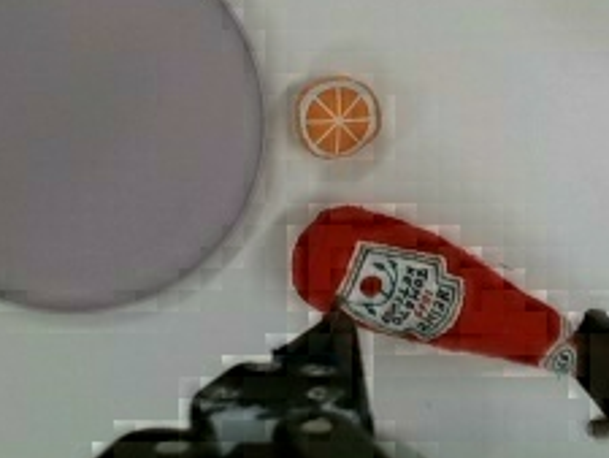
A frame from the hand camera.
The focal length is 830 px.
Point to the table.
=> (x=564, y=82)
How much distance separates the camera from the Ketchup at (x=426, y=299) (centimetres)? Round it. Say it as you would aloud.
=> fifty-one centimetres
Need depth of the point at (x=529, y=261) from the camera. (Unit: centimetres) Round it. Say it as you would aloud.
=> fifty-five centimetres
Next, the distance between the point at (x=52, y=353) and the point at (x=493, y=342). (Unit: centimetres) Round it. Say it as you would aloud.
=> twenty-eight centimetres
